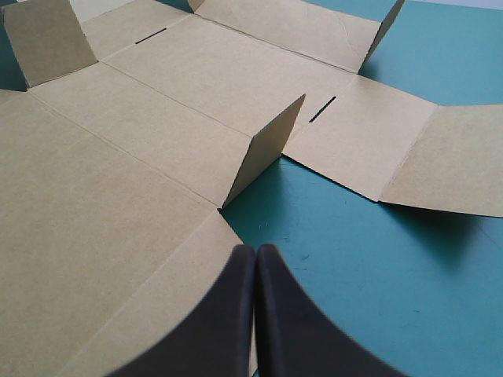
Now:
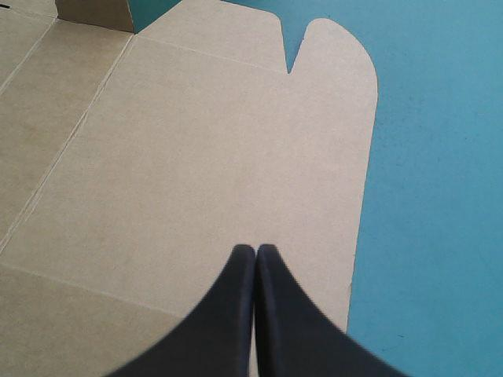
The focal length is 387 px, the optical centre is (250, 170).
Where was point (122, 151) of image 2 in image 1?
[113, 165]
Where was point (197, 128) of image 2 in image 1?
[186, 141]
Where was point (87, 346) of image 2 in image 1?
[78, 349]
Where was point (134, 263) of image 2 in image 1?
[127, 262]
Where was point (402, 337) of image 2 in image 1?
[419, 311]
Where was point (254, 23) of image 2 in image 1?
[232, 58]
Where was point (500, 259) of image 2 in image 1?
[501, 230]
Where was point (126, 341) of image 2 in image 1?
[121, 339]
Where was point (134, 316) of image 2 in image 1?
[130, 314]
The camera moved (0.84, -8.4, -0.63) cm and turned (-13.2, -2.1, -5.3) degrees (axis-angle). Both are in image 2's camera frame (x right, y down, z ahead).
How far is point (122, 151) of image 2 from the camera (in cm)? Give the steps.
Match in image 1: (113, 165)
Lens distortion: small
With the camera's turn undone = (113, 165) rotated by (13.2, 2.1, 5.3) degrees = (130, 62)
Disparity in y = 62 - 151 = -89 px
Pixels from centre = 62 - 170 = -108 px
Depth = (focal length * move down - pixels from centre * move ahead) / disparity = (387 * (-8.4) - (-108) * (-0.63)) / (-89) = (-3250.8 - 68.04) / (-89) = -3318.84 / (-89) = 37.3 cm
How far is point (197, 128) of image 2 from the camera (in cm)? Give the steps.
Match in image 1: (186, 141)
Lens distortion: small
With the camera's turn undone = (186, 141) rotated by (13.2, 2.1, 5.3) degrees = (205, 43)
Disparity in y = 43 - 128 = -85 px
Pixels from centre = 43 - 170 = -127 px
Depth = (focal length * move down - pixels from centre * move ahead) / disparity = (387 * (-8.4) - (-127) * (-0.63)) / (-85) = (-3250.8 - 80.01) / (-85) = -3330.81 / (-85) = 39.2 cm
